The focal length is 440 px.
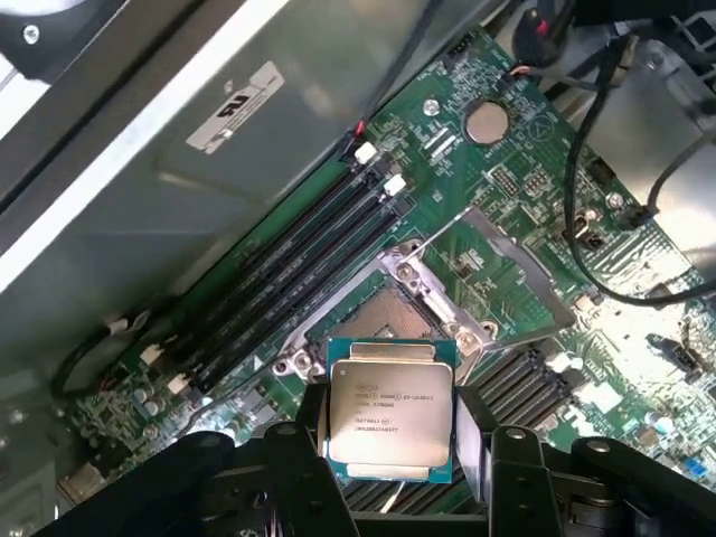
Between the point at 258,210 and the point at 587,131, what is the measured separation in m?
0.154

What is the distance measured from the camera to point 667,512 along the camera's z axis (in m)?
0.079

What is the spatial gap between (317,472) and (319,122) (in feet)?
0.452

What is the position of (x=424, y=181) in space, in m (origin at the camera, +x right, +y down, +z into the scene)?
(0.034, -0.047, 0.225)

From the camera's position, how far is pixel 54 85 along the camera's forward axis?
76 mm

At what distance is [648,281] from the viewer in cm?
22.0

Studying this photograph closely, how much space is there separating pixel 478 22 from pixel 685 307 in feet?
0.580

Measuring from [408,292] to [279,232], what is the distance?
0.074 m

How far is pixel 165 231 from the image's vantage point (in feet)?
0.509

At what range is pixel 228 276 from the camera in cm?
23.6

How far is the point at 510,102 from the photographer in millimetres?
219

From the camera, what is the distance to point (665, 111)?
227 mm

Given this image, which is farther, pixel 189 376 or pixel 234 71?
pixel 189 376

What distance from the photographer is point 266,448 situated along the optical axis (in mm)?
96

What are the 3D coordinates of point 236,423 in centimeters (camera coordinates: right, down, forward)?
(-6.7, 8.3, 24.3)

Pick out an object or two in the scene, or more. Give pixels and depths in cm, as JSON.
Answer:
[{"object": "cpu", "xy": [389, 410], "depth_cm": 14.0}, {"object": "green motherboard", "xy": [503, 168], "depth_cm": 22.2}, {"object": "open socket", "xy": [380, 311], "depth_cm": 22.5}]

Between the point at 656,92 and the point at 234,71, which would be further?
the point at 656,92

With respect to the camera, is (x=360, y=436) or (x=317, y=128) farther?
(x=317, y=128)
